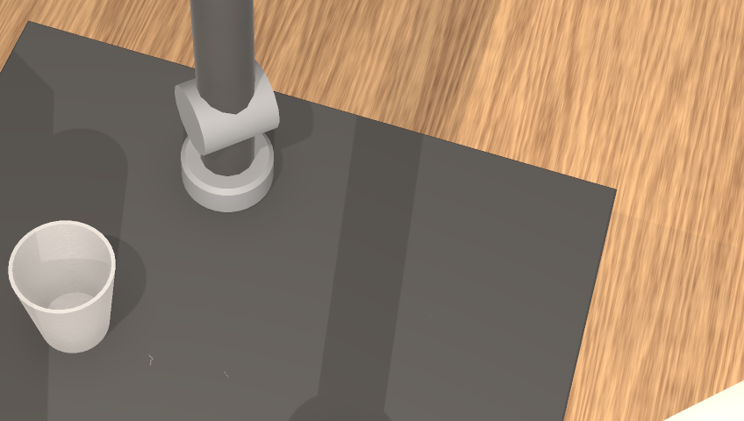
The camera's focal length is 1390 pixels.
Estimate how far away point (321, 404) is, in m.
1.090
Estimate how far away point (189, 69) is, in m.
1.241
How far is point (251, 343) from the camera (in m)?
1.112
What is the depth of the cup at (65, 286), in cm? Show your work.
Physical size ≈ 7.5 cm
Endpoints: (26, 311), (114, 255)
Apparent size = √((114 − 26)² + (311 − 255)²) = 104 px
Depth = focal length × physical size ÷ apparent size = 1390 × 7.5 ÷ 104 = 100.2 cm
